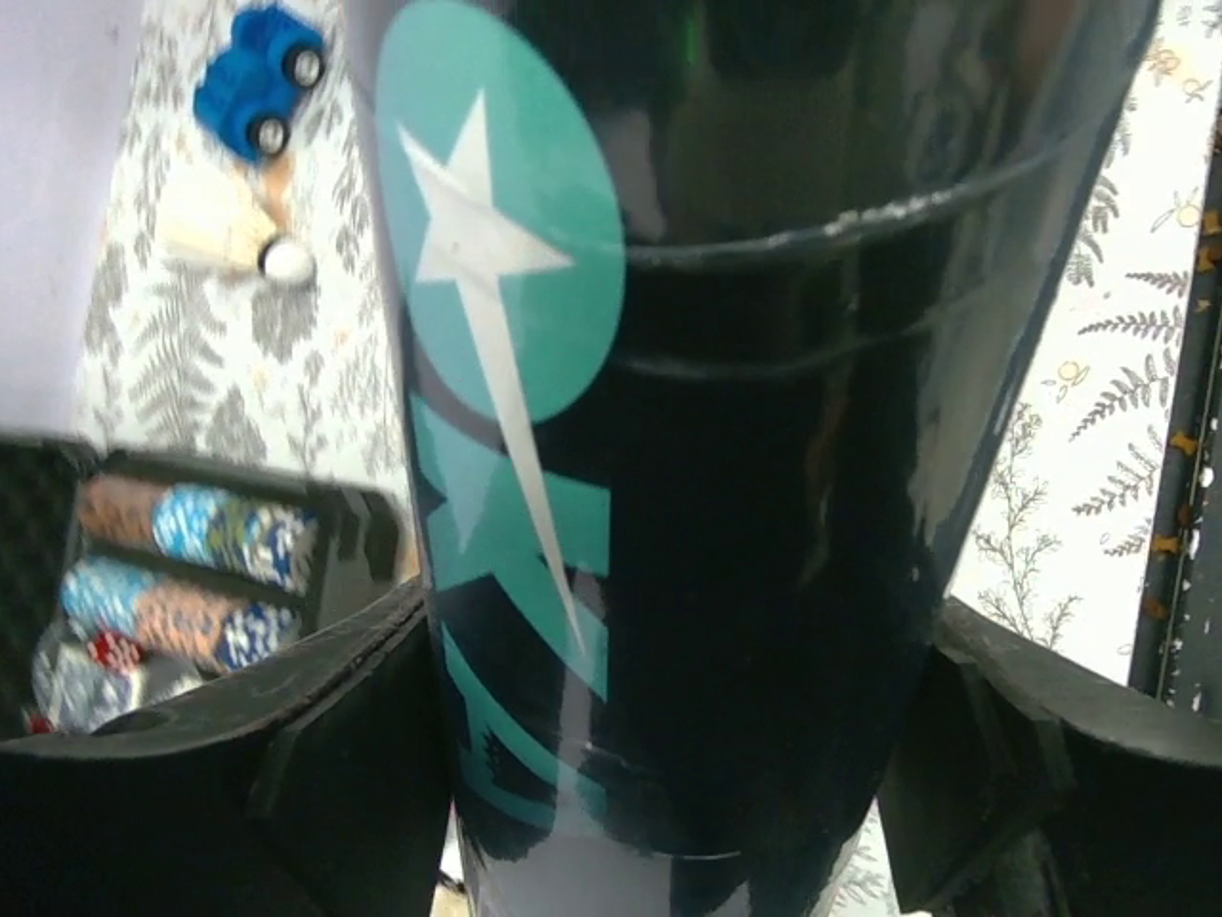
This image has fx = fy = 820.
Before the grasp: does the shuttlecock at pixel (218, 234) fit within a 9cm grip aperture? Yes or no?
yes
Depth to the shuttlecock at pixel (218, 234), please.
49.4cm
